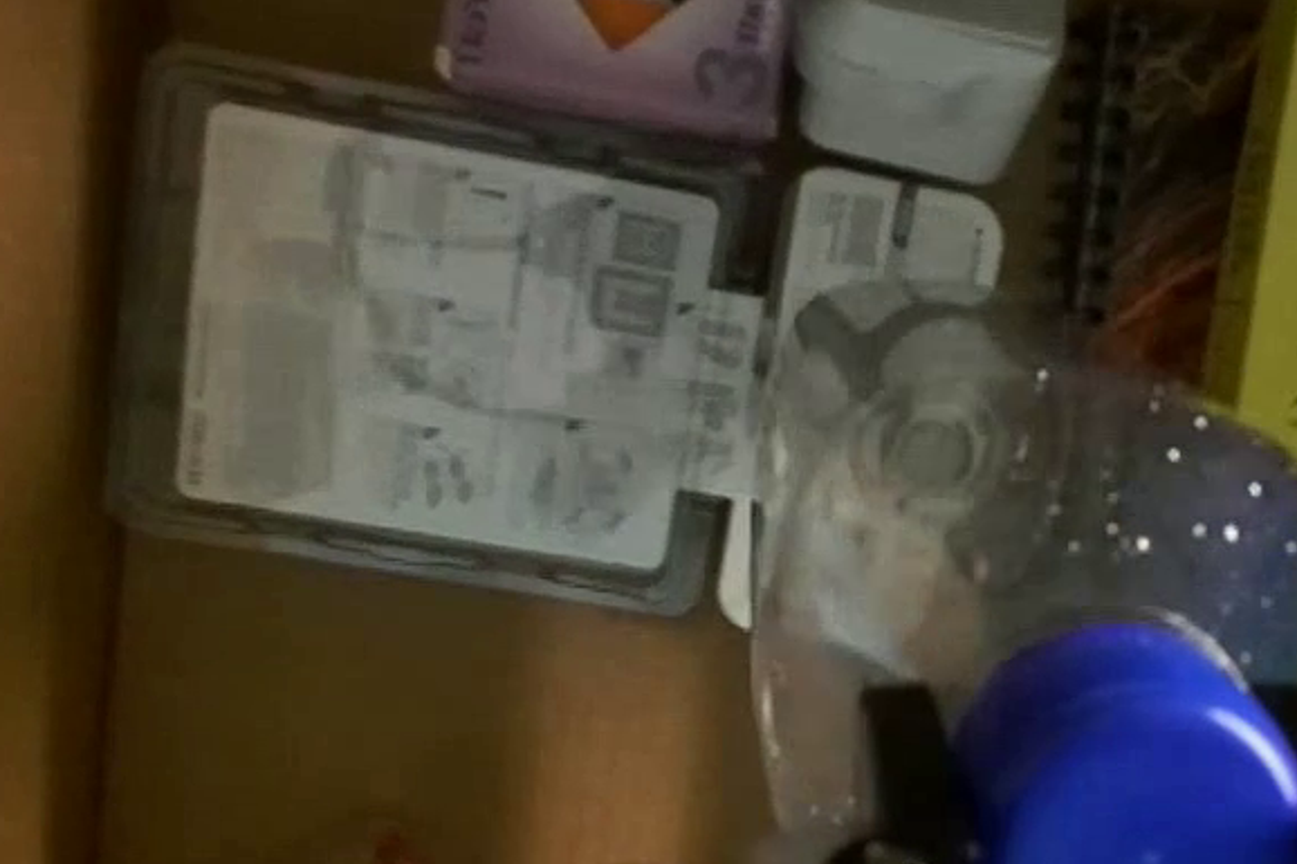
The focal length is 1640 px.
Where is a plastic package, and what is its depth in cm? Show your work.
Location: (330, 436)
Opposite edges: (127, 283), (747, 384)
Apparent span = sqrt((747 - 127)^2 + (384 - 283)^2) = 628 px
True span ≈ 12.4 cm
Distance from the camera = focal length * true span / apparent span = 1640 * 12.4 / 628 = 32.4 cm
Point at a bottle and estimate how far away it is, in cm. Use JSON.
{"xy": [1037, 526], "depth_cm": 18.0}
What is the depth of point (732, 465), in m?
0.348
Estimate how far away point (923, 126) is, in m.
0.315
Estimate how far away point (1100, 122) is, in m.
0.352
